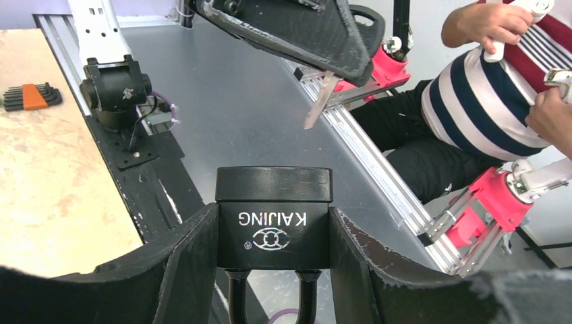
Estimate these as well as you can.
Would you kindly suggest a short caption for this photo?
Robot gripper holding a padlock above a workbench
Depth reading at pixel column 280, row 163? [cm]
62.9
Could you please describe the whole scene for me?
A black gripper holds a dark padlock, shackle pointing down, over a grey work surface with a wooden surface to the left. Other robot arm parts stand around it, including a white and black one and some with bright pinkish-red parts. On the right sits a person in a striped top and dark trousers, with white devices in their hands.
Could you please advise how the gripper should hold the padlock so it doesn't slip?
Grip both sides of its body firmly.
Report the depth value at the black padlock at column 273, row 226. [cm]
12.9
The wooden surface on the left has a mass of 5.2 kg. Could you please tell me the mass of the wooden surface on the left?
5.2 kg
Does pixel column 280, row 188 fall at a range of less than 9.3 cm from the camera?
no
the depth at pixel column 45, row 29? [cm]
57.8
